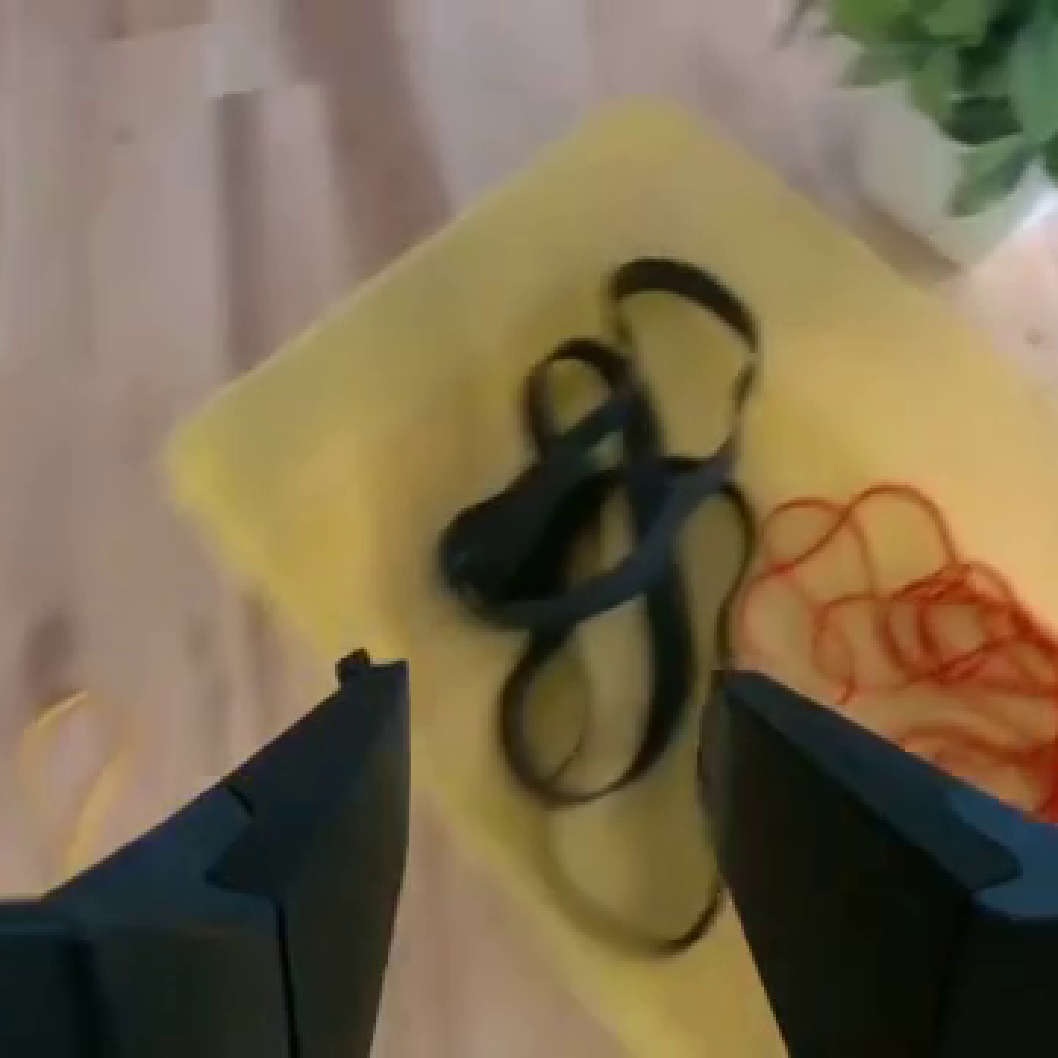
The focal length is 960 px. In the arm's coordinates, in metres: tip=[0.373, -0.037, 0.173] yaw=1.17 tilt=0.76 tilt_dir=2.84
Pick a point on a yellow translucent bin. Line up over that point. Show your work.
Yellow translucent bin: at (336, 454)
Going straight down, the gripper lands at: (570, 838)
Offset right in the image ≈ -0.075 m
Offset up in the image ≈ 0.125 m
Image right, in the arm's axes = (cos(yaw), sin(yaw)) = (cos(1.17), sin(1.17)) = (0.390, 0.921)
Image up, in the arm's axes = (-sin(yaw), cos(yaw)) = (-0.921, 0.390)
Move = offset right · image right + offset up · image up = -0.075 · (0.390, 0.921) + 0.125 · (-0.921, 0.390) = (-0.144, -0.020) m
Goal = tip + move = (0.373, -0.037) + (-0.144, -0.020) = (0.229, -0.057) m
Distance to move = √((-0.144)² + (-0.020)²) = 0.145 m
Lined up to begin with (within 0.02 m)? 0.145 ≥ 0.02, so no
